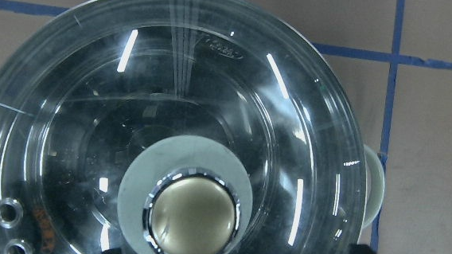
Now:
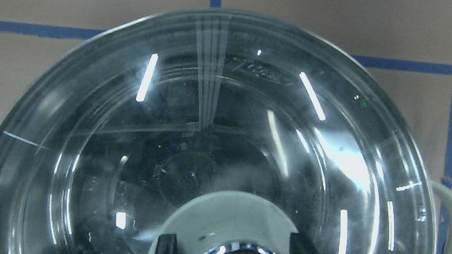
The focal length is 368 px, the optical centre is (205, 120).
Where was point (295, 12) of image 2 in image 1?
[252, 0]
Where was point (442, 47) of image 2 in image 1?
[381, 37]
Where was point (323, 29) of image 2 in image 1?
[276, 17]
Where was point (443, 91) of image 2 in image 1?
[381, 76]
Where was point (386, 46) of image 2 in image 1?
[332, 35]
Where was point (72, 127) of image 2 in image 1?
[46, 85]
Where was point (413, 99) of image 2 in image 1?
[354, 83]
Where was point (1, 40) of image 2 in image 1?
out of view
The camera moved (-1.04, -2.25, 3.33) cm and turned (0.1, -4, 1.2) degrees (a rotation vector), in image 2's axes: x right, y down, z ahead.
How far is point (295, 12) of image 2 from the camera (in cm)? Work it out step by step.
In image 1: (252, 0)
Lens distortion: small
With the camera's turn undone = (252, 0) rotated by (-0.1, 4, -1.2) degrees = (276, -2)
Shift in x = 276 - 295 = -19 px
Pixels from centre = 276 - 205 = 71 px
Depth = (focal length × move right - pixels from centre × move ahead) / shift = (368 × (-1.04) - 71 × 3.33) / (-19) = (-382.72 - 236.43) / (-19) = -619.15 / (-19) = 32.6 cm
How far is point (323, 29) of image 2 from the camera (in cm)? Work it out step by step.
In image 1: (276, 17)
Lens distortion: small
With the camera's turn undone = (276, 17) rotated by (-0.1, 4, -1.2) degrees = (301, 14)
Shift in x = 301 - 323 = -22 px
Pixels from centre = 301 - 205 = 96 px
Depth = (focal length × move right - pixels from centre × move ahead) / shift = (368 × (-1.04) - 96 × 3.33) / (-22) = (-382.72 - 319.68) / (-22) = -702.4 / (-22) = 31.9 cm
